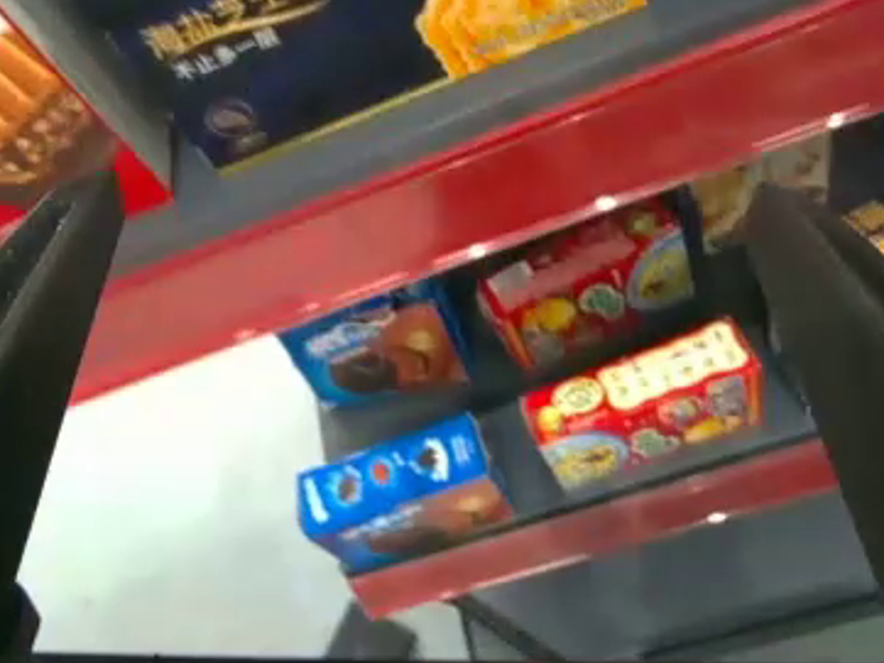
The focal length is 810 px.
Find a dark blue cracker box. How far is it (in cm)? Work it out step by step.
Pixel: (395, 500)
Edges: (306, 533), (490, 466)
Size in the image = sqrt((490 - 306)^2 + (533 - 466)^2) = 196 px
Real size ≈ 13.6 cm
Distance from the camera = focal length * real size / size in the image = 810 * 13.6 / 196 = 56.2 cm
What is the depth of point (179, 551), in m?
1.28
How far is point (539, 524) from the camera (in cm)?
58.0
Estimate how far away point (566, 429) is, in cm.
53.1
